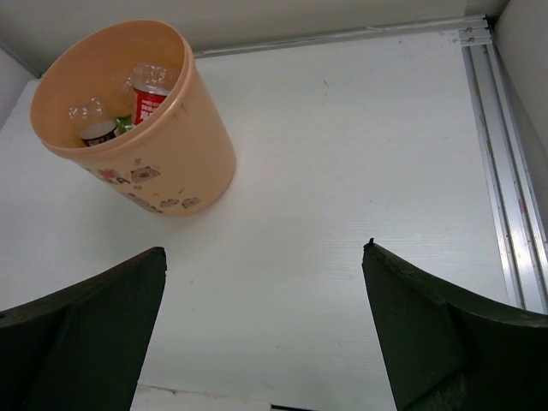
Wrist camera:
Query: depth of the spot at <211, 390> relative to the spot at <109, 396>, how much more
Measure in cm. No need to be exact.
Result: My estimate is 38 cm.
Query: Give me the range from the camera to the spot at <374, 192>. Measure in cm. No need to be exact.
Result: About 55 cm.
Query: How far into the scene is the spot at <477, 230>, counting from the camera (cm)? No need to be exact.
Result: About 49 cm.
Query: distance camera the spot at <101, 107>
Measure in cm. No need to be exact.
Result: Its depth is about 49 cm.
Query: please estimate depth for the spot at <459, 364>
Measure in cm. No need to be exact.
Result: It's roughly 7 cm from the lens.
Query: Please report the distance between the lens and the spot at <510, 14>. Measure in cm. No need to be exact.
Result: Approximately 64 cm.
